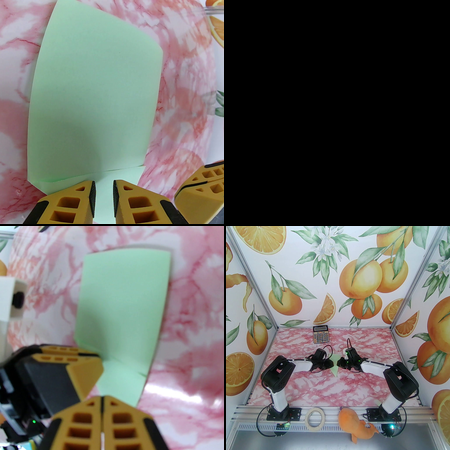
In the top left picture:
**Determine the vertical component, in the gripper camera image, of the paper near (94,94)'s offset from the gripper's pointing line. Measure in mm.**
Up: 53 mm

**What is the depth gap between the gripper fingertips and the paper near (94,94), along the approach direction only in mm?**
20 mm

